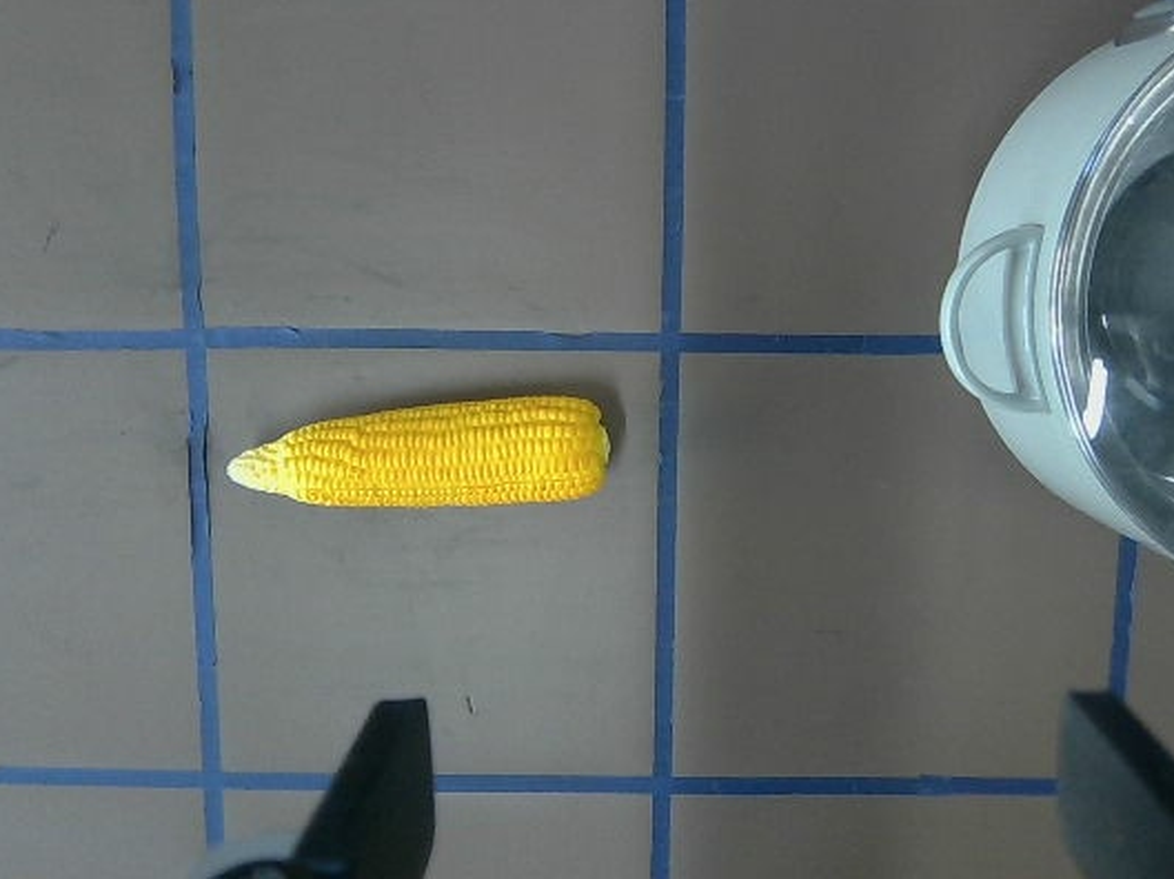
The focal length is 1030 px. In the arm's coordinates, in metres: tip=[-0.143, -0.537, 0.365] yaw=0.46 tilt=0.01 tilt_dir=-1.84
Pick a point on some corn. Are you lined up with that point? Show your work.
Corn: at (424, 453)
Spot straight below the gripper: (683, 384)
Offset right in the picture: about -0.122 m
Offset up in the picture: about -0.025 m
Picture right, in the arm's axes = (cos(yaw), sin(yaw)) = (cos(0.46), sin(0.46)) = (0.896, 0.444)
Picture up, in the arm's axes = (-sin(yaw), cos(yaw)) = (-0.444, 0.896)
Move = offset right * picture right + offset up * picture up = -0.122 * (0.896, 0.444) + (-0.025) * (-0.444, 0.896) = (-0.098, -0.077) m
Target = tip + move = (-0.143, -0.537) + (-0.098, -0.077) = (-0.241, -0.614) m
Length of the move = sqrt((-0.098)^2 + (-0.077)^2) = 0.125 m
Lined up (within 0.02 m)? 0.125 >= 0.02, so no
